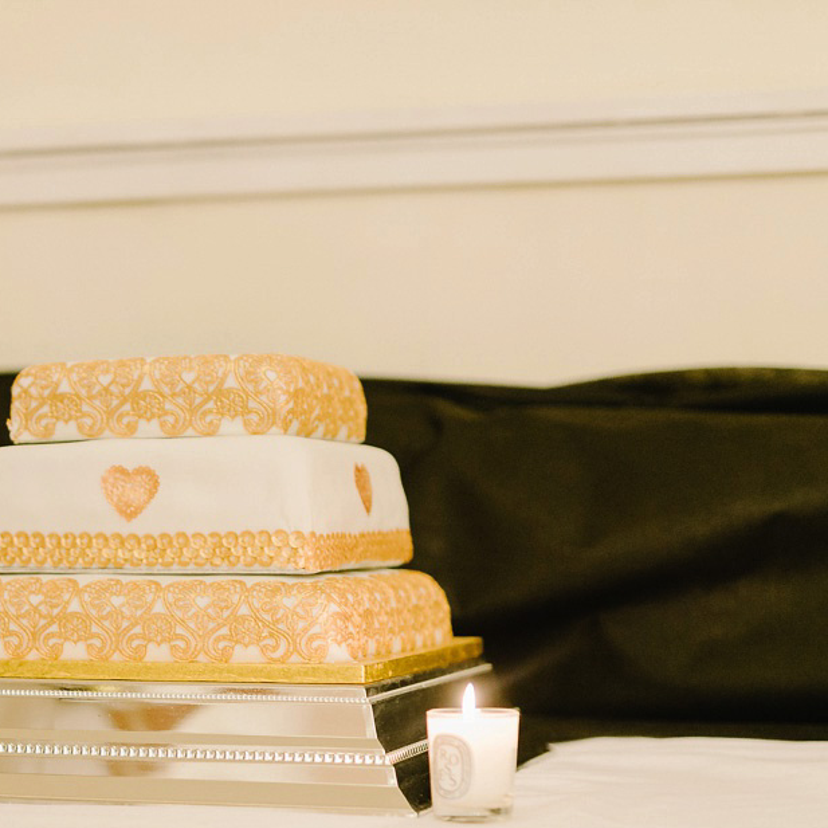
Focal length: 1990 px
What is the distance between the lit candle located at column 473, row 760 and the silver cake stand located at column 150, row 734, measured point to point? (Unit: feet) Tell me briefly.

Close to 0.7 feet.

Looking at this photo, what's the depth of the lit candle located at column 473, row 760? (Unit: feet) Tell me briefly.

Around 4.0 feet.

Which is the more faraway one, the silver cake stand or the point at column 630, row 448? Tell me briefly.

The point at column 630, row 448, it's more distant.

Straight-line distance, the wedding cake located at column 172, row 601 to the point at column 630, row 448? (Unit: feet) Tell me briefly.

Approximately 1.8 feet.

How far does the camera sit from the wedding cake located at column 172, row 601? (Unit: feet) Tell me briefly.

Looks like 4.5 feet.

Is the camera closer to the point at column 61, row 444 than to the point at column 764, row 458? Yes or no?

Yes.

